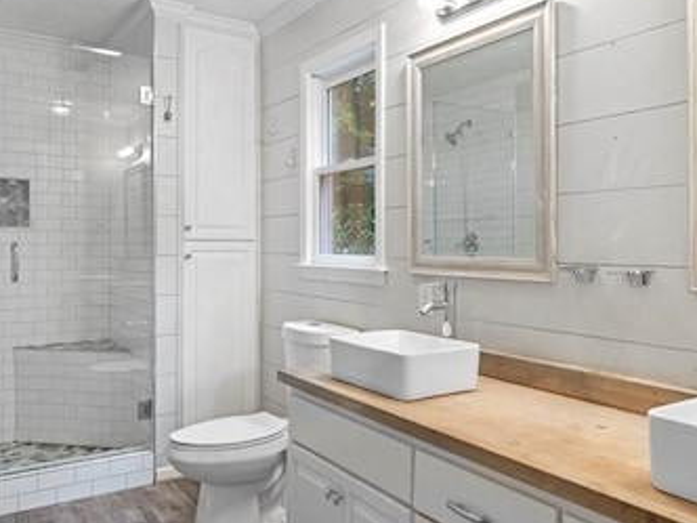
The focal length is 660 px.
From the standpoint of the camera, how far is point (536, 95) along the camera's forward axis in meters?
1.98

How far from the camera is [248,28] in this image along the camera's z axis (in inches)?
144

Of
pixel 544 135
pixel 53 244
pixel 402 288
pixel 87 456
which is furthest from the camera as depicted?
pixel 53 244

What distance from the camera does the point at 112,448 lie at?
11.8 ft

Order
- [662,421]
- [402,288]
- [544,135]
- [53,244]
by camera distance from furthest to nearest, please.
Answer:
[53,244], [402,288], [544,135], [662,421]

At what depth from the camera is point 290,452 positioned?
225 centimetres

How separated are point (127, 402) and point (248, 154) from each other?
1.49 m

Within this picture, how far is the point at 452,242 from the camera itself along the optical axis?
93.3 inches

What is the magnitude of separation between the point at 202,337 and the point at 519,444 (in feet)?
7.86

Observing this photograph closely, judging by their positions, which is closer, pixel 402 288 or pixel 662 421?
pixel 662 421

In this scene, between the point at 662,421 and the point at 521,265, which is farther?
the point at 521,265

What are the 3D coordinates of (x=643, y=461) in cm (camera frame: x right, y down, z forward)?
(59, 40, 130)

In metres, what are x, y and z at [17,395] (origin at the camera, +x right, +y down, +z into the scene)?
(-1.88, 0.76, 3.89)

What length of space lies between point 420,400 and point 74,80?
313 cm

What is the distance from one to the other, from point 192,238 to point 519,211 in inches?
77.5

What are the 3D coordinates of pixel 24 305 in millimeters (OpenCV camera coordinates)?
(-1880, 250, 3948)

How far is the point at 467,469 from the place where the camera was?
58.3 inches

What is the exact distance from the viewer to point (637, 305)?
1709mm

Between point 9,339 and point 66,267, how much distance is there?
1.64 ft

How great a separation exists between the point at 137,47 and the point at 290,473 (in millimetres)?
2575

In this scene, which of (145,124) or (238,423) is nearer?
(238,423)

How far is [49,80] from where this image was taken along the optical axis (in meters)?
3.97

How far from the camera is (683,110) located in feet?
5.16
